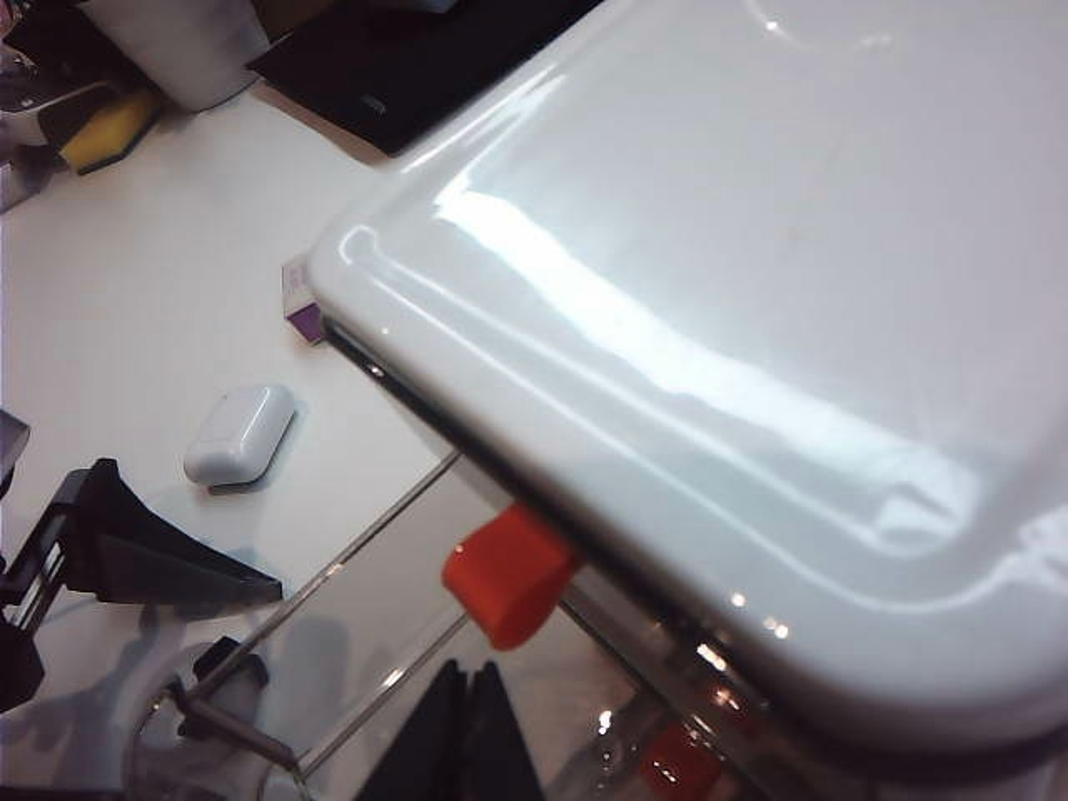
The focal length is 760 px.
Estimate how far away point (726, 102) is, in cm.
12.0
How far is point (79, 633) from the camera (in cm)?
34.3
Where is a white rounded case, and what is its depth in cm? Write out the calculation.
Location: (239, 431)
Edges: (212, 488), (265, 386)
Apparent span = √((265 - 212)² + (488 - 386)²) = 115 px
True span ≈ 5.5 cm
Distance from the camera = focal length × true span / apparent span = 760 × 5.5 / 115 = 36.3 cm
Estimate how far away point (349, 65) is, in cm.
64.9
